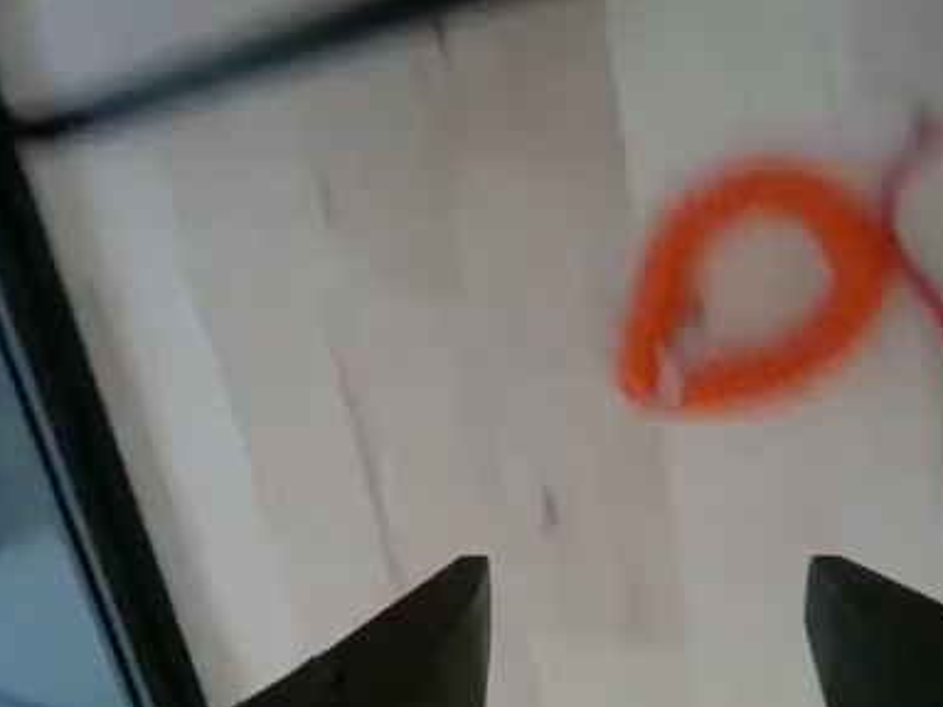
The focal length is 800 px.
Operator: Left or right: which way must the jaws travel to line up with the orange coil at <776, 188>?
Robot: Looks like right.
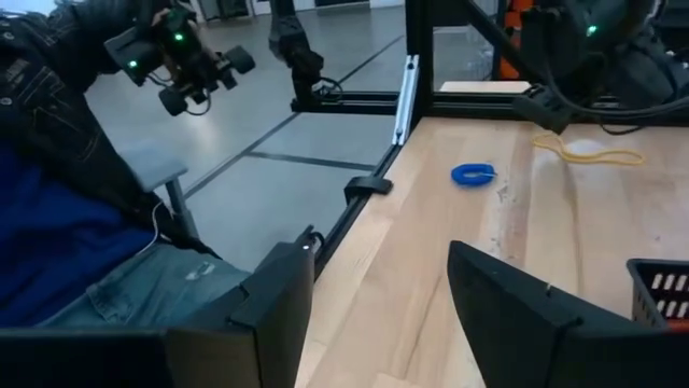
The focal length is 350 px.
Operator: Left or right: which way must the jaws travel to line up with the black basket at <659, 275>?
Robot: Looks like right.
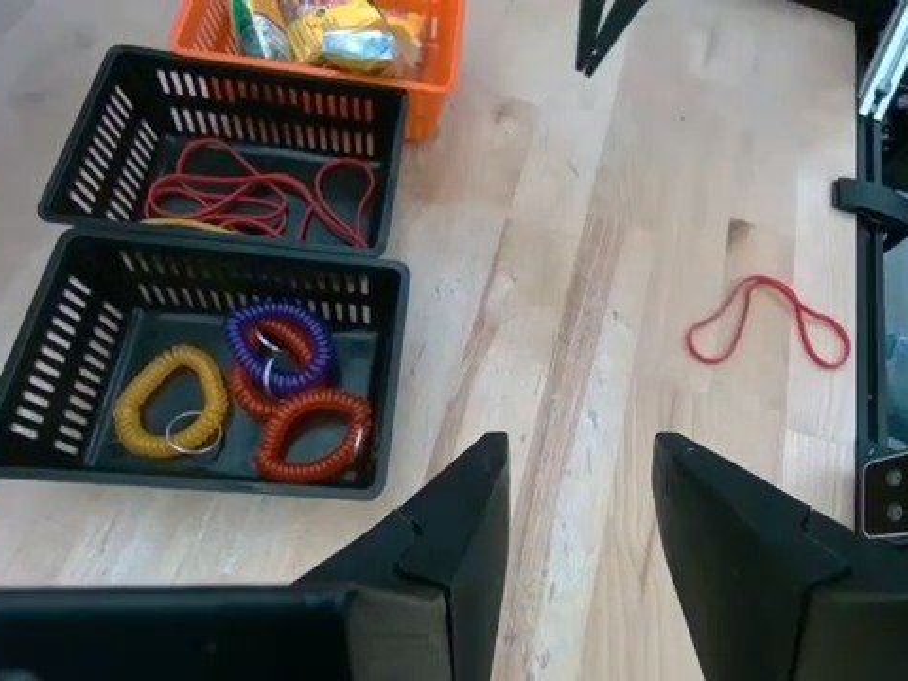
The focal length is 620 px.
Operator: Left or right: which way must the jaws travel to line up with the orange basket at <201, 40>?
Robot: Looks like left.
